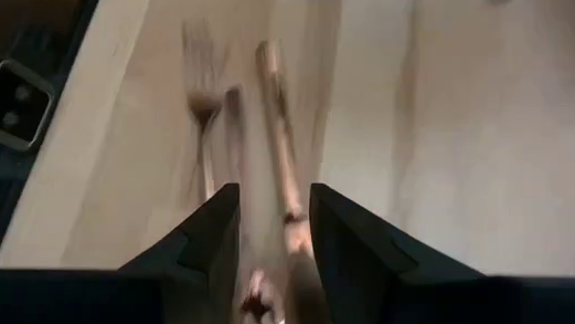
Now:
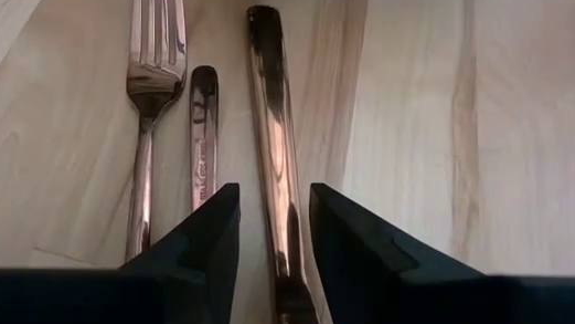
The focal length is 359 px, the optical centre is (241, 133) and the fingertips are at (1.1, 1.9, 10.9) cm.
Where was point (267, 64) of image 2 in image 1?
[273, 85]
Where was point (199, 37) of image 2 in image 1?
[227, 71]
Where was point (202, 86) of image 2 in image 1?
[232, 103]
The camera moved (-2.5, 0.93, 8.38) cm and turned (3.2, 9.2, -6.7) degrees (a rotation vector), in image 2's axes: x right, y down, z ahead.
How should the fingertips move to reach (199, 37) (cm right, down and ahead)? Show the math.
Same point in image 1: (227, 71)
Lens distortion: small
With the camera's turn undone = (227, 71) rotated by (-3.2, -9.2, 6.7) degrees = (175, 86)
Parallax in y = 86 - 37 = 49 px
Pixels from centre = 86 - 133 = -47 px
Depth = (focal length * move down - pixels from centre * move ahead) / parallax = (359 * 0.93 - (-47) * 8.38) / 49 = (333.87 - (-393.86)) / 49 = 727.73 / 49 = 14.9 cm
Right of the camera = (x - centre x) * depth / focal length = (199 - 241) * 14.9 / 359 = -1.7 cm
Down from the camera = (y - centre y) * depth / focal length = (37 - 133) * 14.9 / 359 = -4.0 cm
From the fingertips = (right, down, depth) - fingertips = (-1.7, -4.0, 14.9) - (1.1, 1.9, 10.9) = (-2.8, -5.9, 4.0) cm
If I closed now, would that point be between the fingertips? no
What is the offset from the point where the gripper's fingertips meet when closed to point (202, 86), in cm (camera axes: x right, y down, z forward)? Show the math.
Same point in image 1: (232, 103)
Lens distortion: small
With the camera's turn undone = (232, 103) rotated by (-3.2, -9.2, 6.7) degrees = (176, 119)
Parallax in y = 119 - 86 = 33 px
Pixels from centre = 119 - 133 = -14 px
Depth = (focal length * move down - pixels from centre * move ahead) / parallax = (359 * 0.93 - (-14) * 8.38) / 33 = (333.87 - (-117.32)) / 33 = 451.19 / 33 = 13.7 cm
Right of the camera = (x - centre x) * depth / focal length = (202 - 241) * 13.7 / 359 = -1.5 cm
Down from the camera = (y - centre y) * depth / focal length = (86 - 133) * 13.7 / 359 = -1.8 cm
From the fingertips = (right, down, depth) - fingertips = (-1.5, -1.8, 13.7) - (1.1, 1.9, 10.9) = (-2.6, -3.7, 2.8) cm
If I closed now, would that point be between the fingertips? no
